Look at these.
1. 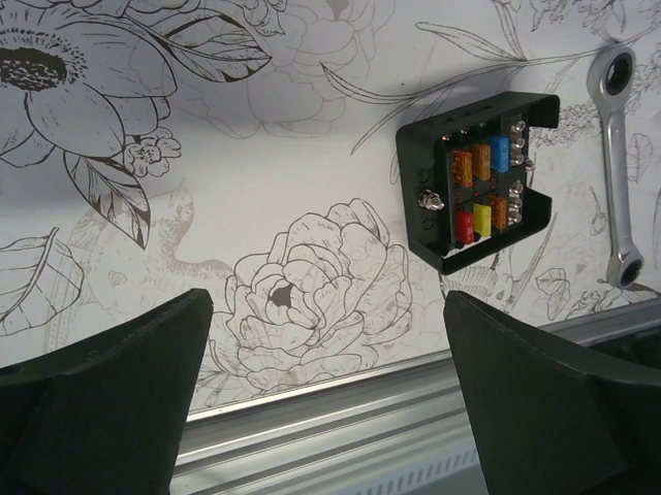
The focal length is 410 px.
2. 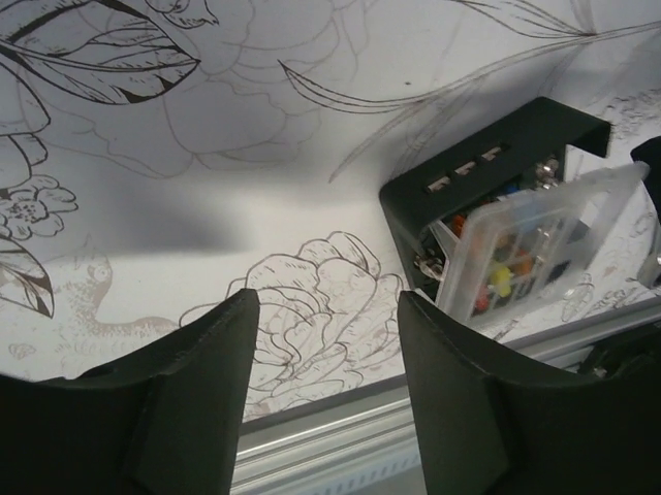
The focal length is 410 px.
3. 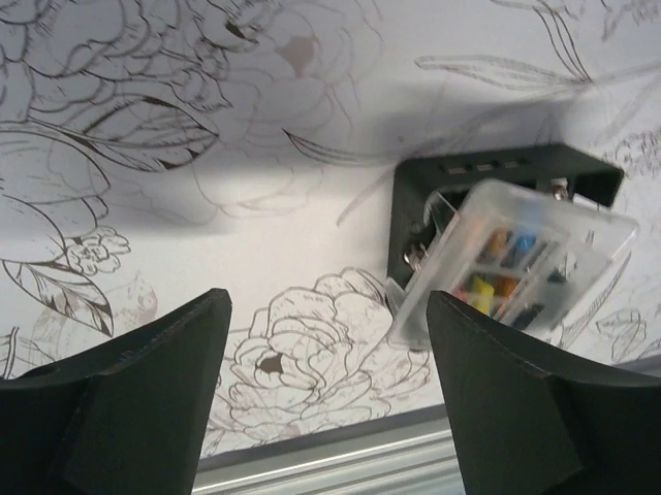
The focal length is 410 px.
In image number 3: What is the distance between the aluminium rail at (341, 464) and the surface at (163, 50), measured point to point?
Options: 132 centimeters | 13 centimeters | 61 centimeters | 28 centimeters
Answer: 28 centimeters
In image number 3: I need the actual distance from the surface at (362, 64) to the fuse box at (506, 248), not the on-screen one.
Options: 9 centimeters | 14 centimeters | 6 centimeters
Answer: 9 centimeters
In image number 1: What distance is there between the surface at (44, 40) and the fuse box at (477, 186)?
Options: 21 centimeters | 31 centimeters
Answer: 21 centimeters
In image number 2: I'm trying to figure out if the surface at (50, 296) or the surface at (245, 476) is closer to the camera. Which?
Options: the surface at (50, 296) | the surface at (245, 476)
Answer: the surface at (50, 296)
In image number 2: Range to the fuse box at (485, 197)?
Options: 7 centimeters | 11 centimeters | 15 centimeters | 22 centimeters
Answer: 15 centimeters
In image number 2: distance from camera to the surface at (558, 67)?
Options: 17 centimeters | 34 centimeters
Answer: 17 centimeters
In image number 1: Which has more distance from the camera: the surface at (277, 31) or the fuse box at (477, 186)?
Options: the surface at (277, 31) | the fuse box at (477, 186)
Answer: the fuse box at (477, 186)
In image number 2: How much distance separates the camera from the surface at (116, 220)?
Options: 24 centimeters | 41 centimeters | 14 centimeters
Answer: 14 centimeters
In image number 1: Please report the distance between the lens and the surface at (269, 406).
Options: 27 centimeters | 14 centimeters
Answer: 27 centimeters
